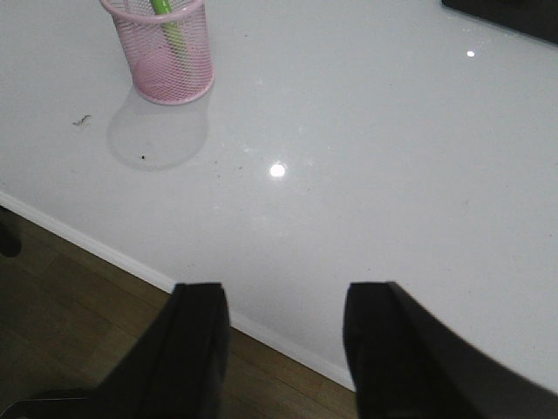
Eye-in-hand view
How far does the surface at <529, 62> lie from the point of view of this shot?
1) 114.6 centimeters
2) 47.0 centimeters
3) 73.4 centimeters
2)

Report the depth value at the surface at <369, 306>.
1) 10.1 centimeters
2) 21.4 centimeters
1)

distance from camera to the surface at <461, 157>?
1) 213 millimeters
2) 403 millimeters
2)

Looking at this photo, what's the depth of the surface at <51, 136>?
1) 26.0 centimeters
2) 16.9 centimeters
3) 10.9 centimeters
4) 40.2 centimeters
4)

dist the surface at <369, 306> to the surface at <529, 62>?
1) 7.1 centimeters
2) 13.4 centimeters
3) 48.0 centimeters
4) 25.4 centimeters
3)

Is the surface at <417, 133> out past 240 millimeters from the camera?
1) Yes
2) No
1)

